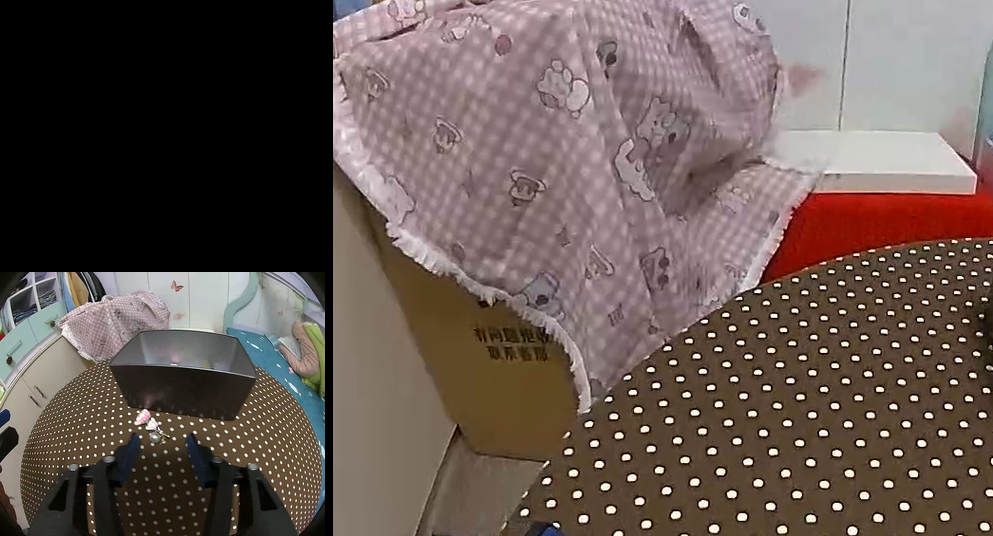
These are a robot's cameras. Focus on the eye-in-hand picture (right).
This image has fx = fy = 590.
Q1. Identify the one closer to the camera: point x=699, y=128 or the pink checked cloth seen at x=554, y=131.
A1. The pink checked cloth seen at x=554, y=131, by the look of it.

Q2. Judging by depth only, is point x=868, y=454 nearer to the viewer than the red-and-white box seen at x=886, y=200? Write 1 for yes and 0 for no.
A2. 1

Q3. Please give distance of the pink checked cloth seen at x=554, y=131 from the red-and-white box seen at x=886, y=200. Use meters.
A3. Estimated: 0.749 m.

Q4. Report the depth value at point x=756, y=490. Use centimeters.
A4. Depth: 21.1 cm.

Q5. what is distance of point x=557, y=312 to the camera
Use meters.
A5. The camera is 0.871 m from point x=557, y=312.

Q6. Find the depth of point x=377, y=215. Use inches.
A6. Its depth is about 35.3 in.

